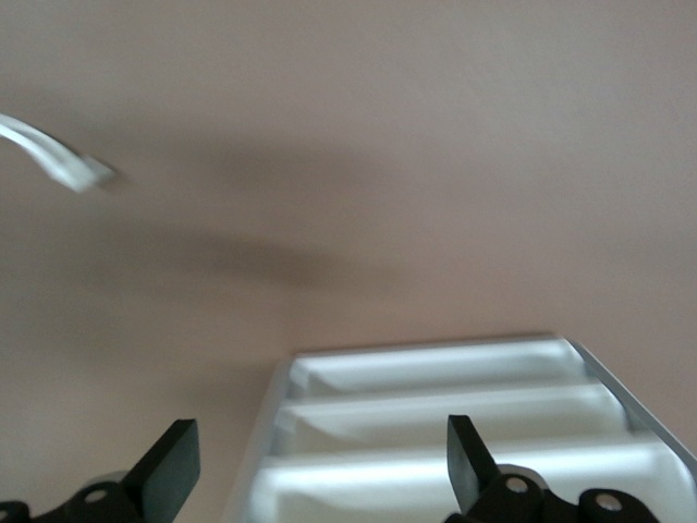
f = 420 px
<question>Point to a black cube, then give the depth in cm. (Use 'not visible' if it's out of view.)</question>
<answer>not visible</answer>
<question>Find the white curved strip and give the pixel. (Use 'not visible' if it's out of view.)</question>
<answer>x=56, y=157</answer>
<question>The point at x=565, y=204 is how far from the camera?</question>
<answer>Depth: 35.7 cm.</answer>
